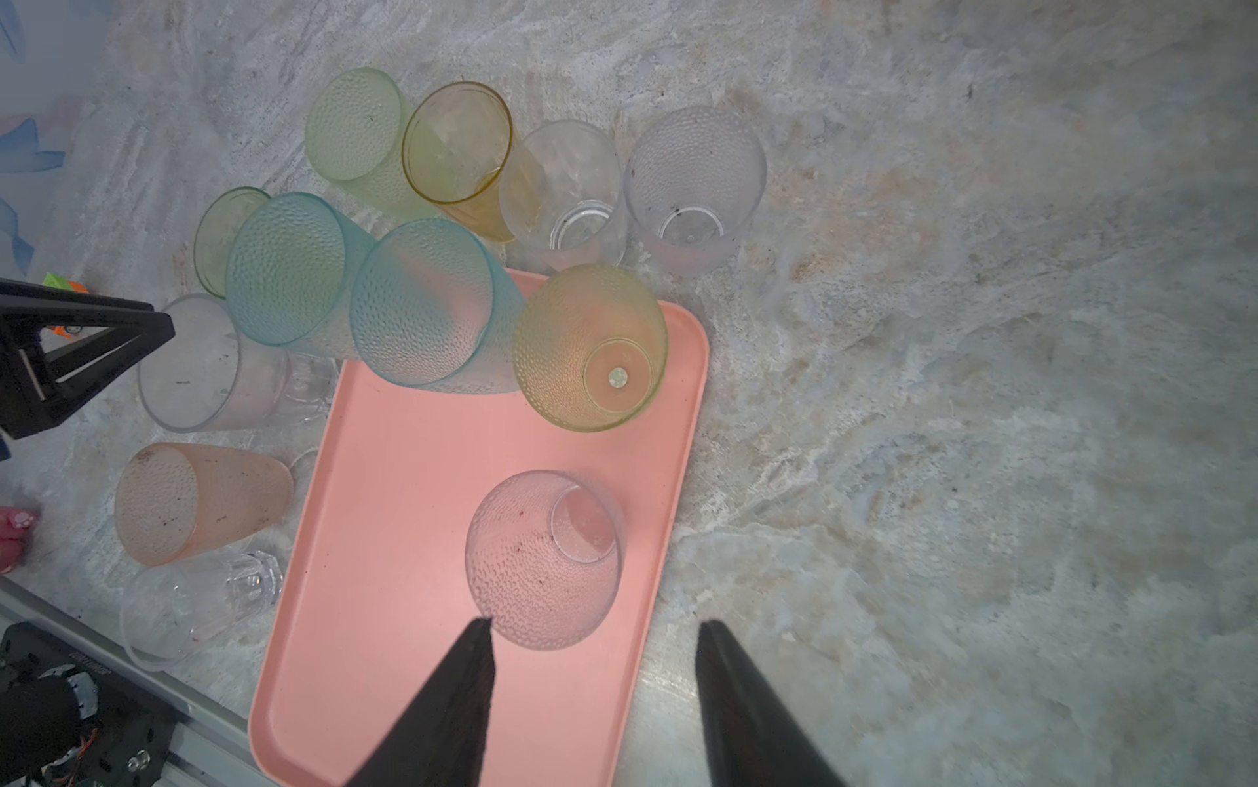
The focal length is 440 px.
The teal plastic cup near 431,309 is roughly 8.6 centimeters across.
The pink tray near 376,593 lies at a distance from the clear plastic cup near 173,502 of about 14.0 centimeters.
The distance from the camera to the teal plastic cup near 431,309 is 21.6 centimeters.
